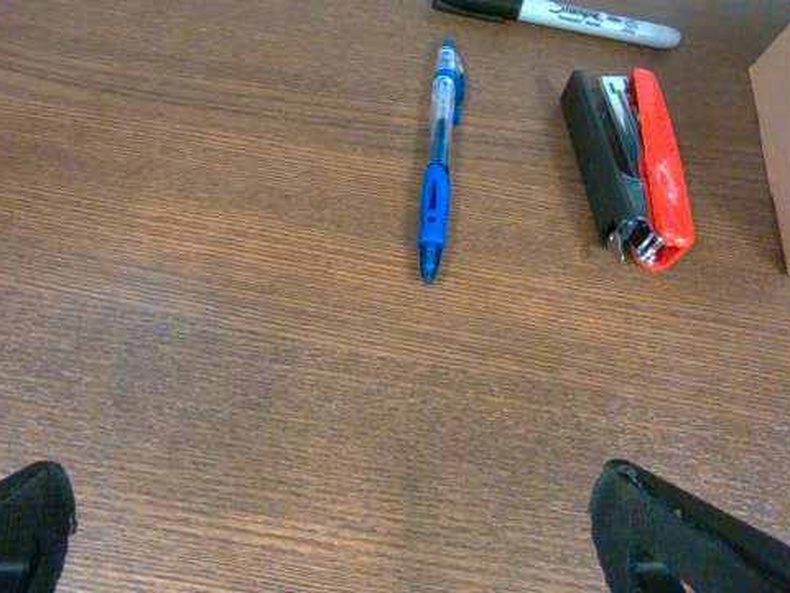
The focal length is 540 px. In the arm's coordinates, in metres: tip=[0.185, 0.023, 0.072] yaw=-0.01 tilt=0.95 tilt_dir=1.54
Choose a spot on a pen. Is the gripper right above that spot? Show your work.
Pen: at (448, 81)
Spot straight below the gripper: (324, 529)
Offset right in the image ~ 0.054 m
Offset up in the image ~ 0.198 m
Image right, in the arm's axes = (cos(yaw), sin(yaw)) = (cos(-0.01), sin(-0.01)) = (1.000, -0.010)
Image up, in the arm's axes = (-sin(yaw), cos(yaw)) = (0.010, 1.000)
Move = offset right * image right + offset up * image up = 0.054 * (1.000, -0.010) + 0.198 * (0.010, 1.000) = (0.056, 0.197) m
New position = tip + move = (0.185, 0.023) + (0.056, 0.197) = (0.241, 0.220) m
Distance to move = sqrt(0.056**2 + 0.197**2) = 0.205 m
Lined up (within 0.02 m)? 0.205 >= 0.02, so no
